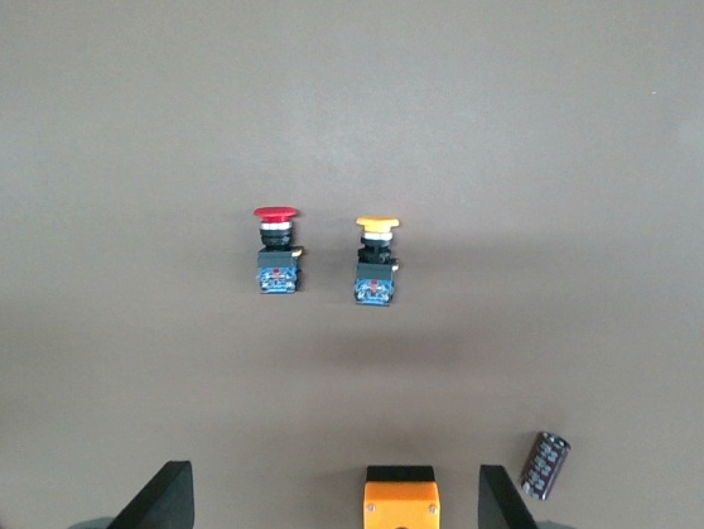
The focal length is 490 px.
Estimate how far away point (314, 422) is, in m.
0.511
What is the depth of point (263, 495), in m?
0.533
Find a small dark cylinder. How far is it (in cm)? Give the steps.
Location: (545, 462)
Endpoints: (529, 495), (556, 436)
Apparent size = √((556 − 529)² + (495 − 436)²) = 65 px
Physical size ≈ 6.6 cm
Depth = focal length × physical size / apparent size = 490 × 6.6 / 65 = 49.8 cm
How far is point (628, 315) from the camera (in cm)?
47.5
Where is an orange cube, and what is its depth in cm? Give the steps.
Location: (401, 519)
Endpoints: (362, 519), (440, 519)
Apparent size = 440 − 362 = 78 px
Physical size ≈ 7.4 cm
Depth = focal length × physical size / apparent size = 490 × 7.4 / 78 = 46.5 cm
